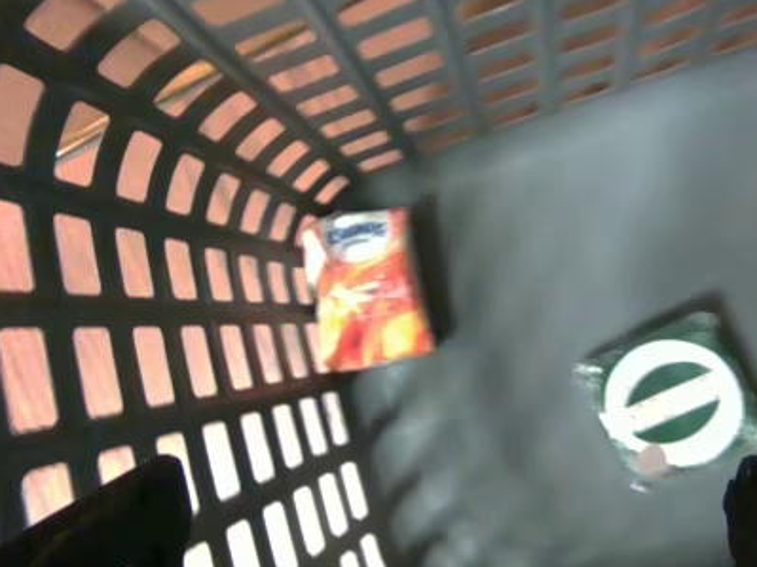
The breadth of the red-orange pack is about 4.8 cm.
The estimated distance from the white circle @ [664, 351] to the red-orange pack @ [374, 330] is 13.5 cm.
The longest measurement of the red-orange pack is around 7.3 cm.
